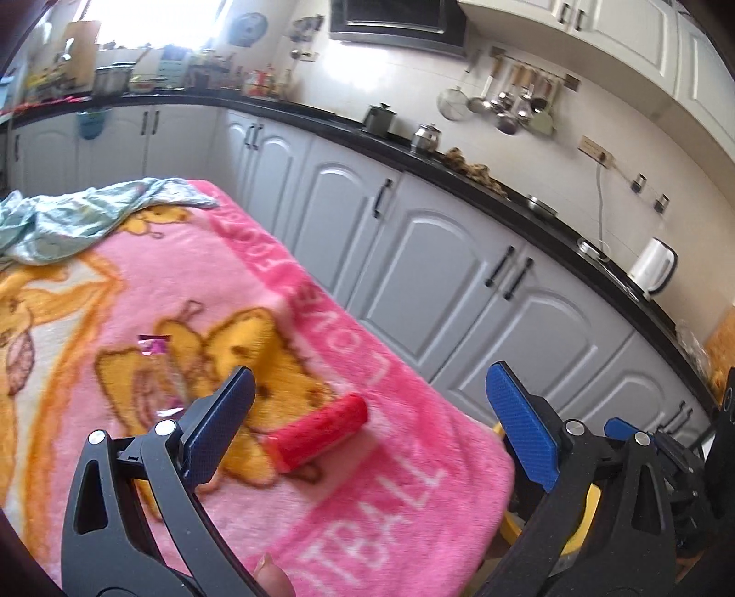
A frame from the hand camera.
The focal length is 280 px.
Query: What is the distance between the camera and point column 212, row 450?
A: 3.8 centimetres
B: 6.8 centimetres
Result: B
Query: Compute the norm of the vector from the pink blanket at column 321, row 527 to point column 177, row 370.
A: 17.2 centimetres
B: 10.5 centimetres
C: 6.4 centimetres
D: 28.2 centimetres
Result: A
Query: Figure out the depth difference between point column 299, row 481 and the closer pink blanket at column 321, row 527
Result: 2.5 centimetres
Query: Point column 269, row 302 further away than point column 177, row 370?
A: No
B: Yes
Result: B
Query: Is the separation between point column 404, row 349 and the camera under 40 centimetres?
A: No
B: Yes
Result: A
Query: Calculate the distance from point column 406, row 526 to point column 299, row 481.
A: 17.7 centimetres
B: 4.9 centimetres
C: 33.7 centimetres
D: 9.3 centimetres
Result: D
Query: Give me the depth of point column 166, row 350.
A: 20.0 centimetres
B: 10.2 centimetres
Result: A
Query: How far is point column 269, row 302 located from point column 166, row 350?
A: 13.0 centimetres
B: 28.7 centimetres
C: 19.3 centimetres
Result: A
